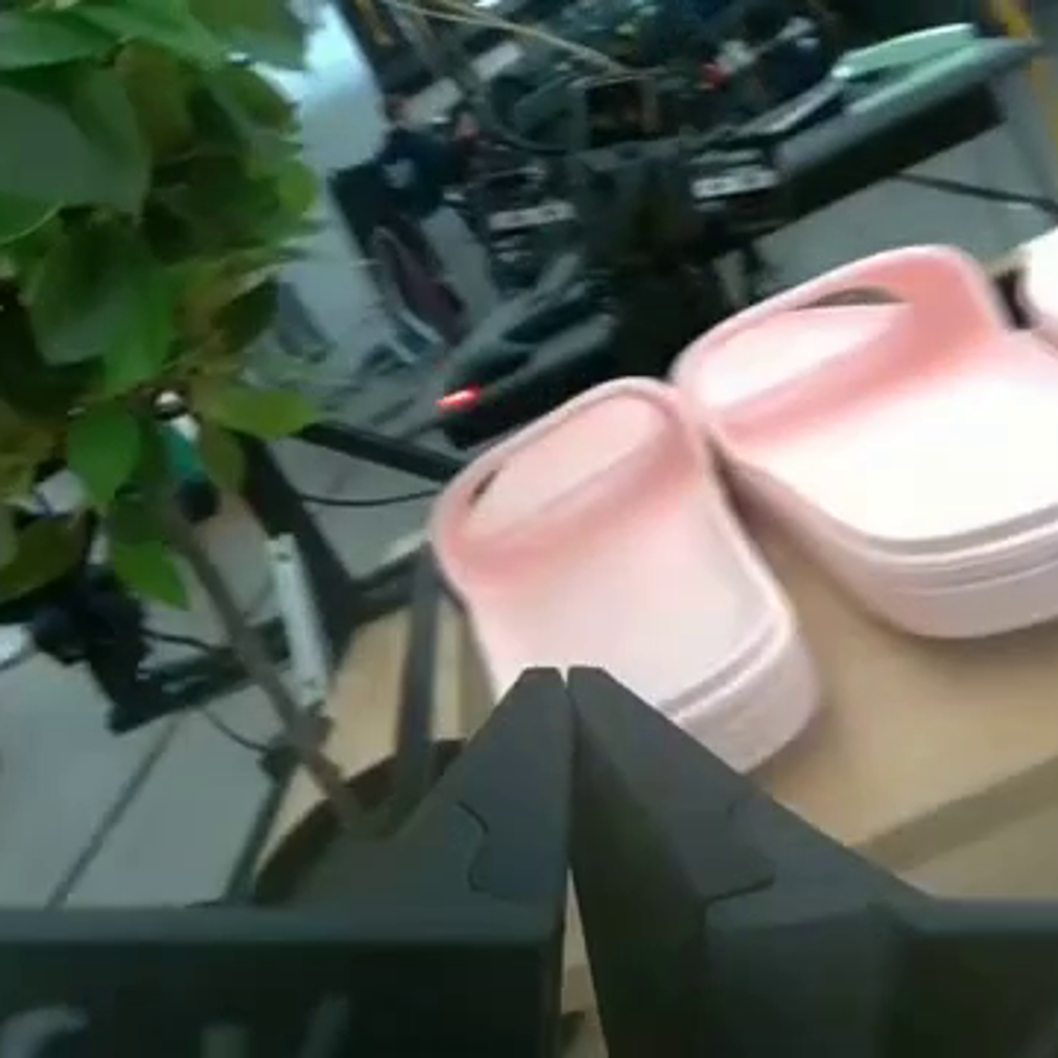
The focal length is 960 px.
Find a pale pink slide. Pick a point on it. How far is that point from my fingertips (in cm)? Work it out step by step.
Where the fingertips would meet: at (575, 697), depth ≈ 10.9 cm
Pale pink slide: at (598, 556), depth ≈ 29.0 cm
Forward = object depth - fingertip depth = 29.0 - 10.9 = 18.1 cm
Right of the fingertips ≈ 2.4 cm
Down from the fingertips ≈ -1.2 cm
Straight-line distance = √(forward² + right² + down²) = √(18.1² + 2.4² + (-1.2)²) = 18.3 cm
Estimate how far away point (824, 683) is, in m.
0.233
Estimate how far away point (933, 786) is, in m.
0.192
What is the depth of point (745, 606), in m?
0.226
